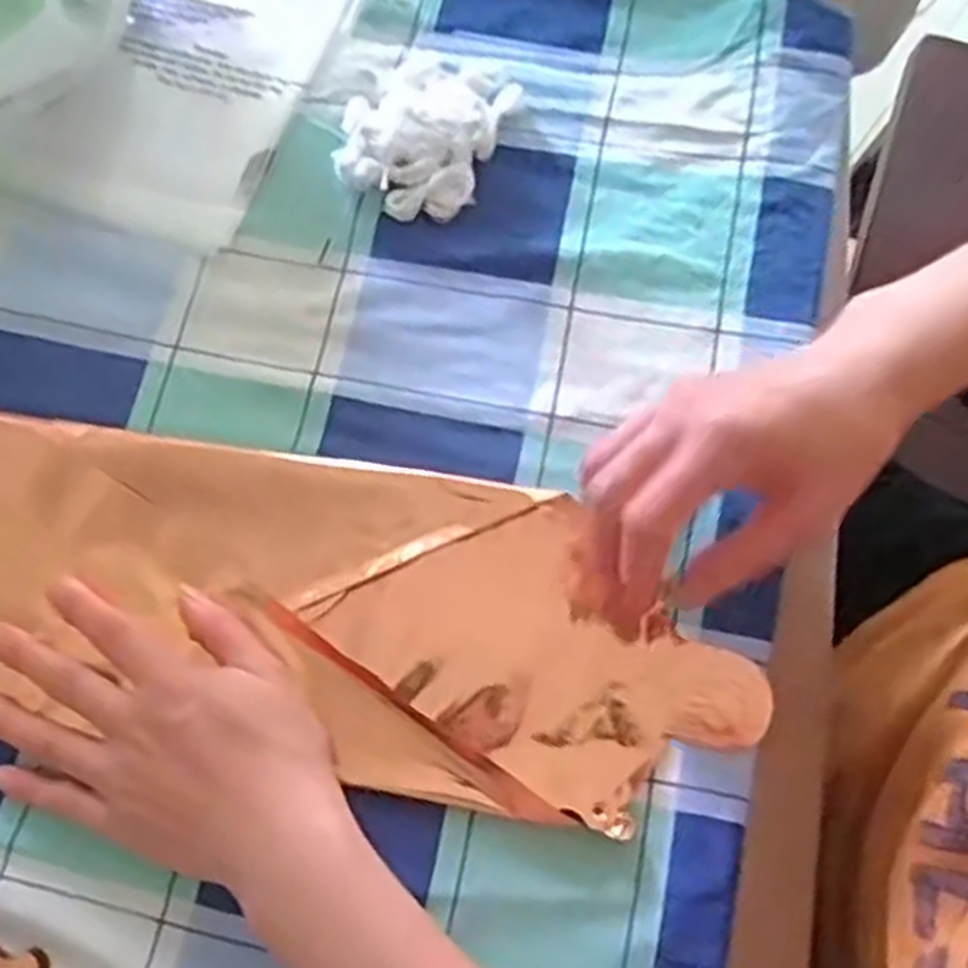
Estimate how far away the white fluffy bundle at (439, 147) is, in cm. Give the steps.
Edges: (479, 65), (403, 223)
Real size ~ 8.5 cm
Apparent size = sqrt((479 - 403)**2 + (223 - 65)**2) = 175 px
Focal length ~ 930 px
Depth = focal length * real size / apparent size = 930 * 8.5 / 175 = 45.2 cm
